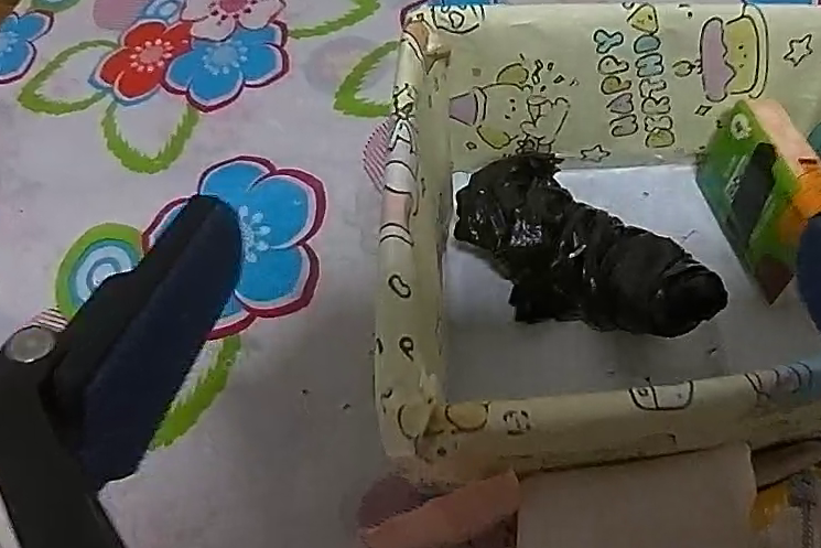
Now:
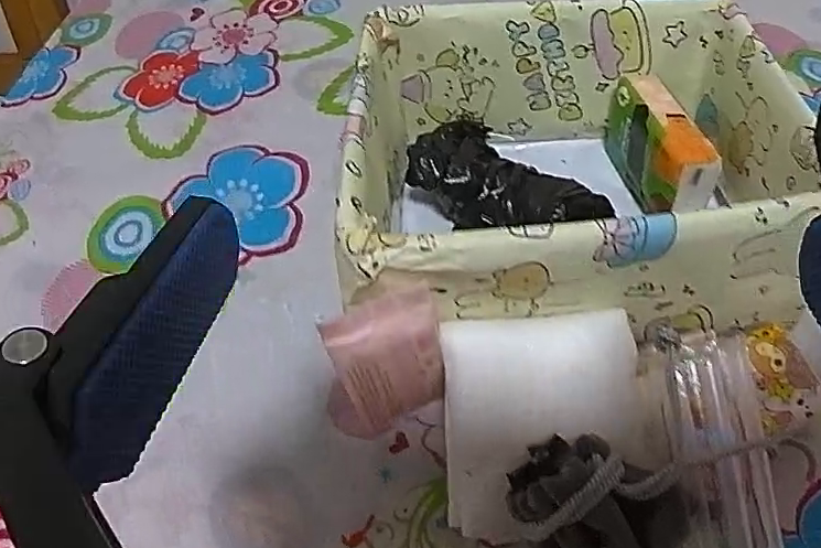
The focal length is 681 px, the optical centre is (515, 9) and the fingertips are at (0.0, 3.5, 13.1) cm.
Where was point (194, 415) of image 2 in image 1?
[198, 531]
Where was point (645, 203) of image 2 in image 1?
[752, 267]
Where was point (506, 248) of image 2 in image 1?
[623, 423]
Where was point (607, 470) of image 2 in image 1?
out of view
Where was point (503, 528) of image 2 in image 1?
out of view
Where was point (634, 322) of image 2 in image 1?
[754, 456]
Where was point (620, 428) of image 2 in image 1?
out of view
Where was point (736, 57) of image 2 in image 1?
out of view
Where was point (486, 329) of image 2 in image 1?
[578, 487]
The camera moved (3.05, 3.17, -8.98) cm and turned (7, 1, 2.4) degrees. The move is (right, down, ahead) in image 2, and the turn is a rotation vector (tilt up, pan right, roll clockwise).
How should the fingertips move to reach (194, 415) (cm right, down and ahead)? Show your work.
Same point in image 1: (198, 531)
Lens distortion: too large to triangulate
Estimated depth ≈ 23.1 cm
Right of the camera ≈ -13.8 cm
Down from the camera ≈ 17.5 cm
From the fingertips = (right, down, depth) - fingertips = (-13.8, 17.5, 23.1) - (0.0, 3.5, 13.1) = (-13.8, 14.0, 10.0) cm
Between the fingers? no
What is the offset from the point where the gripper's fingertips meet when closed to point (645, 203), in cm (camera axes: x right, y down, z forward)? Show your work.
Same point in image 1: (752, 267)
Lens distortion: too large to triangulate
Estimated depth ≈ 33.2 cm
Right of the camera ≈ 6.6 cm
Down from the camera ≈ 9.9 cm
From the fingertips = (right, down, depth) - fingertips = (6.6, 9.9, 33.2) - (0.0, 3.5, 13.1) = (6.6, 6.4, 20.1) cm
Between the fingers? no
